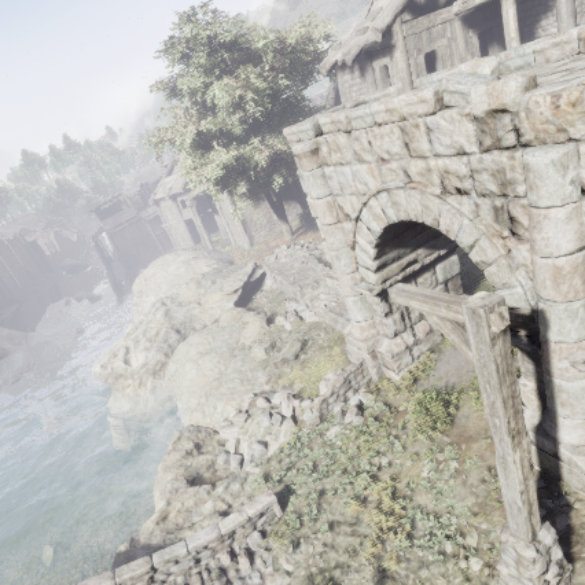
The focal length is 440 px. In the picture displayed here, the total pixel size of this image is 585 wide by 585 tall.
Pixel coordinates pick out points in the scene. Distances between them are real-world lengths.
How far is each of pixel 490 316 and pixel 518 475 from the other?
7.23 ft

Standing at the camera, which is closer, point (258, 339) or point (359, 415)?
point (359, 415)

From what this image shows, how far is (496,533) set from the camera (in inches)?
267

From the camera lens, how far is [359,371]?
1144cm

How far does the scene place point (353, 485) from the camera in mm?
9302

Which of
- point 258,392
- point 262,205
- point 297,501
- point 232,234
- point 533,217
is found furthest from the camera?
point 232,234

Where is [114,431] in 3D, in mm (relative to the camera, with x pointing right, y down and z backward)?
(-7798, 6177, -19254)

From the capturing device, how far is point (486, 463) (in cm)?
776

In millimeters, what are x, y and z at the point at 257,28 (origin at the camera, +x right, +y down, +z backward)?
(-2106, -16238, -28519)

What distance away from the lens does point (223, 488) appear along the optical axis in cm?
1150

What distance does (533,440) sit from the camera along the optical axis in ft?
22.6

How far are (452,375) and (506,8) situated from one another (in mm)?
12130

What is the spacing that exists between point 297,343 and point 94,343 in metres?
28.8

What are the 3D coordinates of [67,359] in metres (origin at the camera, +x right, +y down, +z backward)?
(-18.61, 5.65, -36.97)

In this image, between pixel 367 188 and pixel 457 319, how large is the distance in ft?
15.5

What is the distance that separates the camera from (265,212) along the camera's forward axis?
34.6 m

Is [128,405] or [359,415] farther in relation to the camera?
[128,405]

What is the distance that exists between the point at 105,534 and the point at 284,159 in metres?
18.7

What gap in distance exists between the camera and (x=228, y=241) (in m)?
41.0

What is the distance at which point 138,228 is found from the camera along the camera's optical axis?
6143 cm

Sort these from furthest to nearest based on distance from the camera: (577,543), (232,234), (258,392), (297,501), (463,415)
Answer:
(232,234) → (258,392) → (297,501) → (463,415) → (577,543)

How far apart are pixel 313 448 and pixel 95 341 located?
32702 millimetres

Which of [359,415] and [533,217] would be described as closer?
[533,217]
